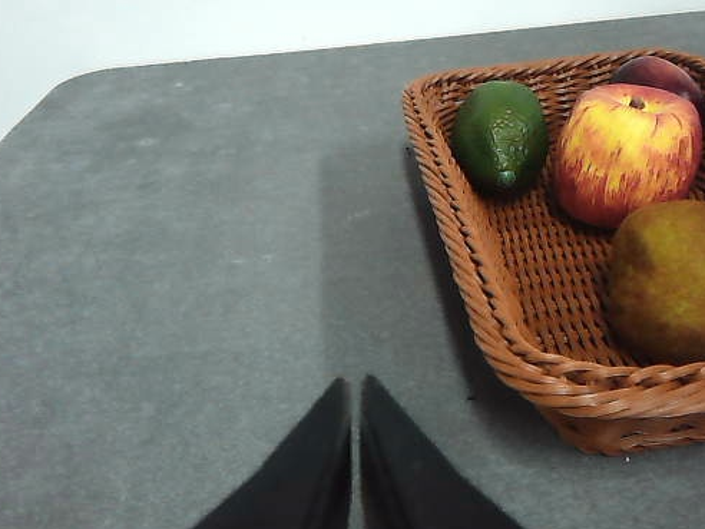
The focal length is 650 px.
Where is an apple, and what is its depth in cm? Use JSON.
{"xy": [629, 139], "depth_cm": 30.9}
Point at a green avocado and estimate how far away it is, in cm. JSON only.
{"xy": [499, 138], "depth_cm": 36.0}
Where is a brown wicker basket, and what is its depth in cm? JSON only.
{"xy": [528, 267], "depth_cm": 32.9}
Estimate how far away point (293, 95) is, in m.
0.598
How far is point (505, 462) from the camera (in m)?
0.246
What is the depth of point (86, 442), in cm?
26.9
